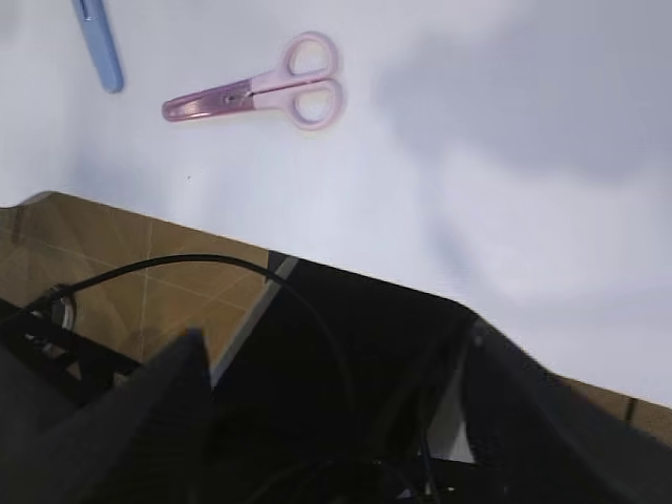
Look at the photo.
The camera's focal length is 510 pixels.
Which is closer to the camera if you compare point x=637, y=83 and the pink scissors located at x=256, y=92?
point x=637, y=83
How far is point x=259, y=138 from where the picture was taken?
Depth: 31.8 centimetres.
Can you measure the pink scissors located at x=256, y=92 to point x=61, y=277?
Around 149.0 centimetres.
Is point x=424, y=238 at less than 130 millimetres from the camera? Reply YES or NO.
NO
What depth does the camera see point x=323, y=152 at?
That's 30.3 centimetres.
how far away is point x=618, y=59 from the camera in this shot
Estimated at 24.0 centimetres.
